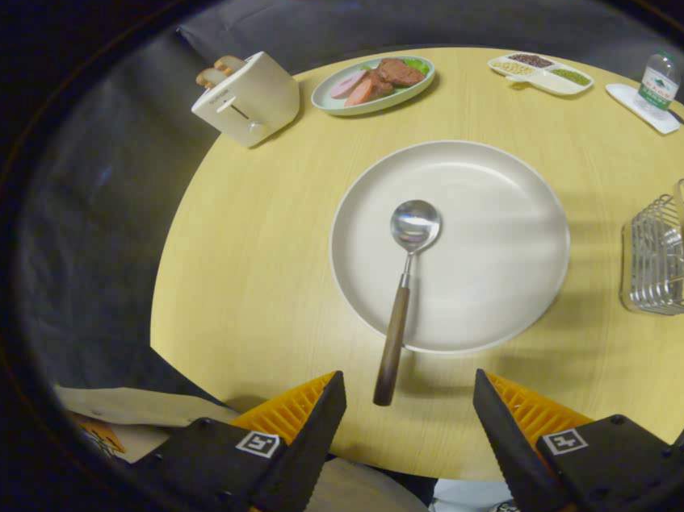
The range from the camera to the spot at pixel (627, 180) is 15 cm.
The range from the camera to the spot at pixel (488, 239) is 20 cm.
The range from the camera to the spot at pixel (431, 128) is 28 cm.
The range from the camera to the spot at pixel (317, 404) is 10 cm.
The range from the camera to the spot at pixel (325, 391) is 12 cm.
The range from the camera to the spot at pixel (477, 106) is 26 cm.
